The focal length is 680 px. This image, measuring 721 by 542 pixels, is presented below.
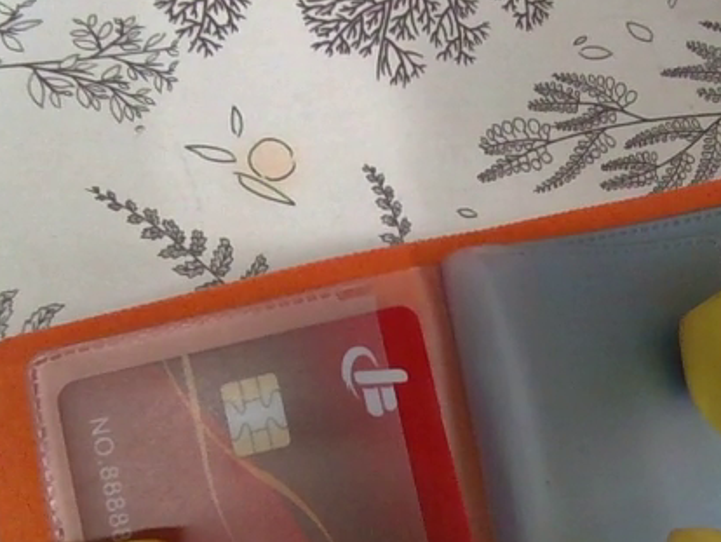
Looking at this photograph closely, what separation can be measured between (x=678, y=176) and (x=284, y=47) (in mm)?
73

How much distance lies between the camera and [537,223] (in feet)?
0.38

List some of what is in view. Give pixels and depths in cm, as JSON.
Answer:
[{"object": "open card holder", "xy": [11, 441], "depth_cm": 10.1}]

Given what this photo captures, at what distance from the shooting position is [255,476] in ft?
0.32

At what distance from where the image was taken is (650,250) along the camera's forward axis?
11.1cm

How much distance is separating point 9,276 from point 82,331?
14 mm

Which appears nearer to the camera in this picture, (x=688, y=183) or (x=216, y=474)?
(x=216, y=474)

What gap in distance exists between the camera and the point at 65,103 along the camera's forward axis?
0.369 feet

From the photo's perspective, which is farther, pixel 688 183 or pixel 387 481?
pixel 688 183

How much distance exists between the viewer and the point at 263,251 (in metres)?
0.11

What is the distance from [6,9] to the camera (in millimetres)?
114

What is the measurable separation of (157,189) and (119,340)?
0.082 feet

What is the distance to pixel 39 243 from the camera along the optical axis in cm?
10.8

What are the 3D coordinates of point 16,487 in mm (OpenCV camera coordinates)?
(-50, 32, 99)

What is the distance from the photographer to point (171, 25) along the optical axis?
11.7cm

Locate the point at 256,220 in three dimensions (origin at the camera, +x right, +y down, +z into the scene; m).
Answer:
(-0.017, -0.008, 0.112)
